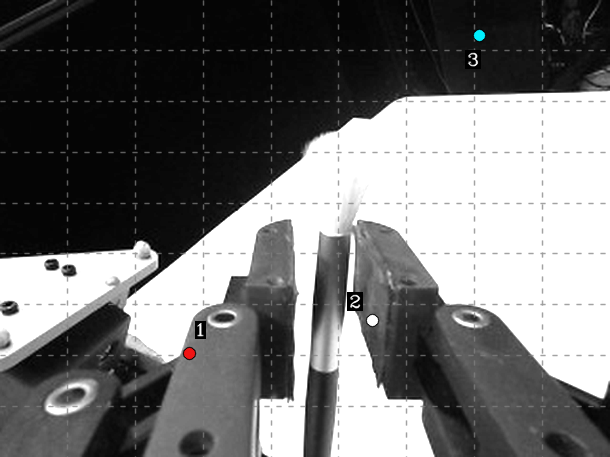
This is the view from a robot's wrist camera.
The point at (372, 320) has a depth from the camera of 0.088 m.
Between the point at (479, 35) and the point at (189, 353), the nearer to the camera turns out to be the point at (189, 353).
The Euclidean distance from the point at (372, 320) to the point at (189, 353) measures 0.041 m.
